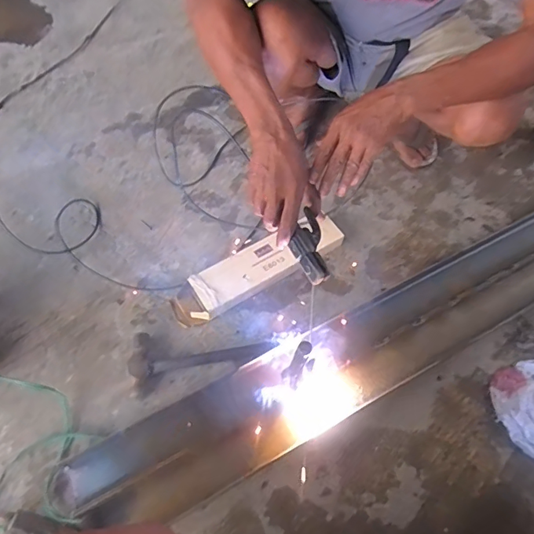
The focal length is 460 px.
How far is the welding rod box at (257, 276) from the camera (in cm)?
88.2
